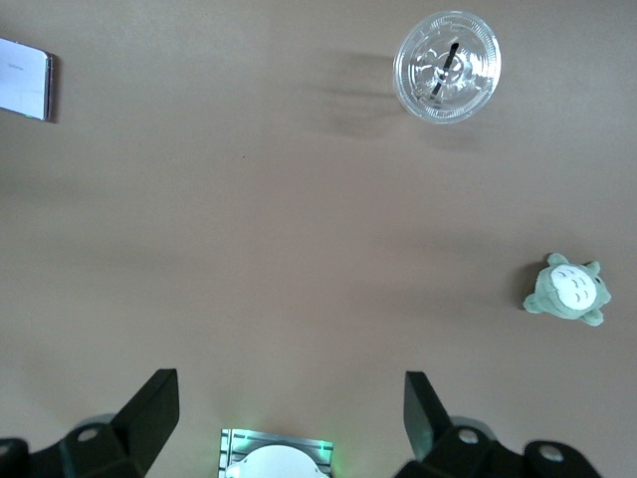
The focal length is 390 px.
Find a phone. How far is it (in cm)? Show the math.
Position in the image: (25, 65)
Opposite edges: (26, 46), (26, 115)
Apparent size = 115 - 46 = 69 px
True size: about 8.4 cm
Depth = focal length * true size / apparent size = 390 * 8.4 / 69 = 47.5 cm
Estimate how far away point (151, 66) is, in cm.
49.7
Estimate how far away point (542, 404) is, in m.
0.632
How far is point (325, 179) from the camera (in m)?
0.534
